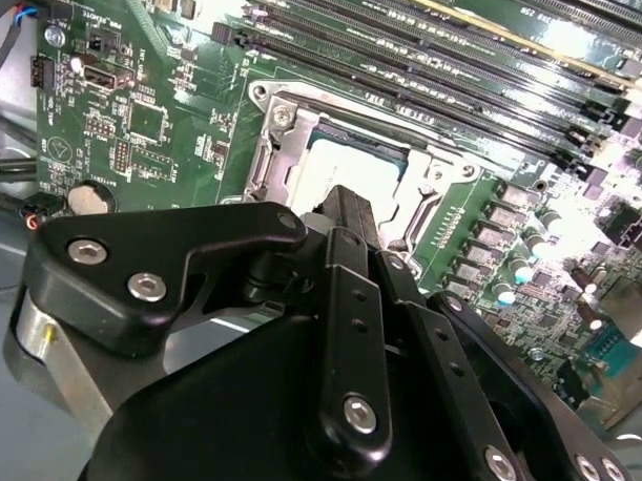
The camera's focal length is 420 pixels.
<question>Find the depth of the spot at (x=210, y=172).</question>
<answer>19.4 centimeters</answer>
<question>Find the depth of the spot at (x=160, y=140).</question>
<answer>18.9 centimeters</answer>
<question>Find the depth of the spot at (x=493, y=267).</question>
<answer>20.2 centimeters</answer>
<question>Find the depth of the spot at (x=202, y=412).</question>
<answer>6.2 centimeters</answer>
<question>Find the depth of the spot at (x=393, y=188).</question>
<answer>18.1 centimeters</answer>
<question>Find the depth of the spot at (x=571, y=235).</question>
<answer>19.1 centimeters</answer>
